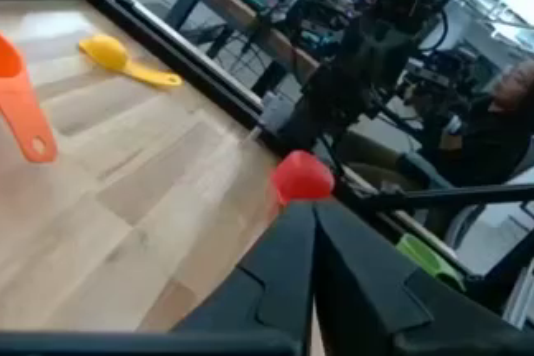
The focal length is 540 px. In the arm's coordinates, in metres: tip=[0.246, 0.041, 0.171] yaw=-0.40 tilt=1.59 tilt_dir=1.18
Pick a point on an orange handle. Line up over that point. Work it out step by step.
Orange handle: pixel (12, 94)
Spot straight below the gripper: below the image
Error right in the image ~ -0.124 m
Error up in the image ~ 0.248 m
Image right, in the arm's axes = (cos(yaw), sin(yaw)) = (cos(-0.40), sin(-0.40)) = (0.921, -0.389)
Image up, in the arm's axes = (-sin(yaw), cos(yaw)) = (0.389, 0.921)
Move = error right * image right + error up * image up = -0.124 * (0.921, -0.389) + 0.248 * (0.389, 0.921) = (-0.018, 0.277) m
New position = tip + move = (0.246, 0.041) + (-0.018, 0.277) = (0.228, 0.318) m
Distance to move = sqrt((-0.018)**2 + 0.277**2) = 0.278 m
Lined up before moving (within 0.02 m)? 0.278 >= 0.02, so no
